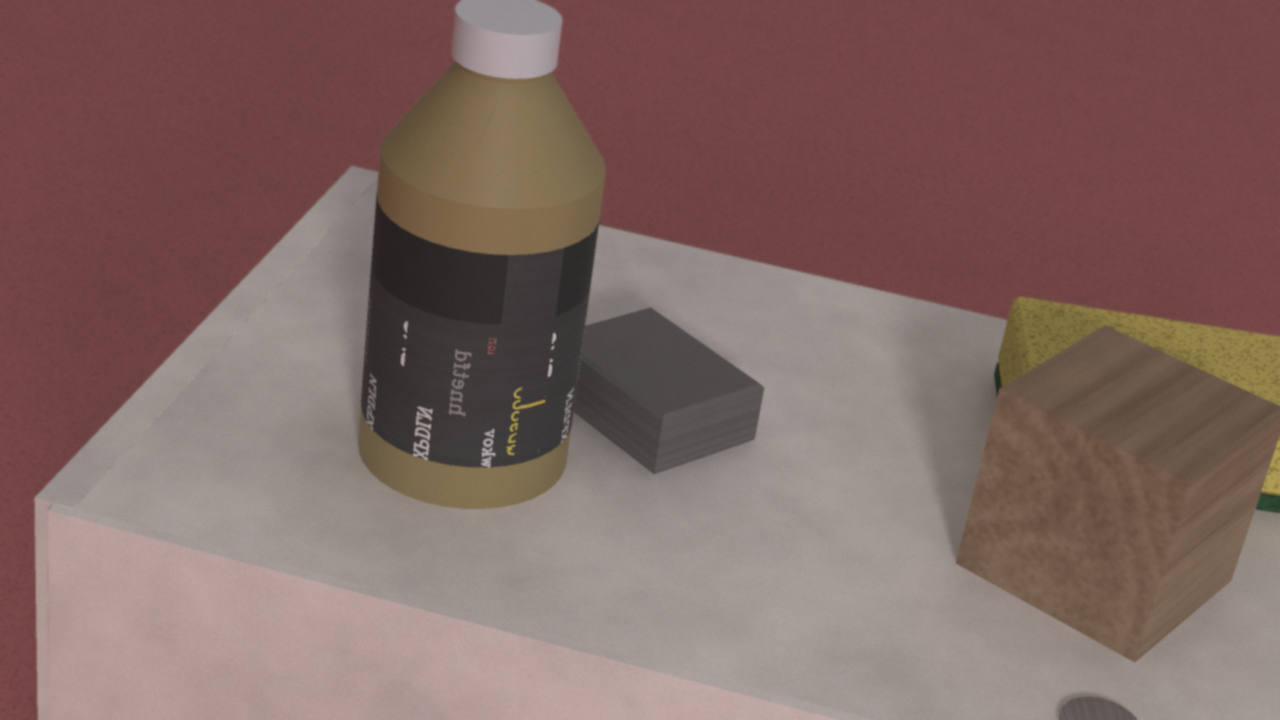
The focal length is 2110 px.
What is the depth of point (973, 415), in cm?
72.2
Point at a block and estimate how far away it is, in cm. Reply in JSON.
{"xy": [662, 391], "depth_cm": 66.5}
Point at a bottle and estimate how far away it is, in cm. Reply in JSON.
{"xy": [481, 271], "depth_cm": 59.4}
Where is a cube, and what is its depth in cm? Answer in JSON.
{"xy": [1118, 489], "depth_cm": 59.6}
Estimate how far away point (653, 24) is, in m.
2.33
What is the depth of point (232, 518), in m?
0.61
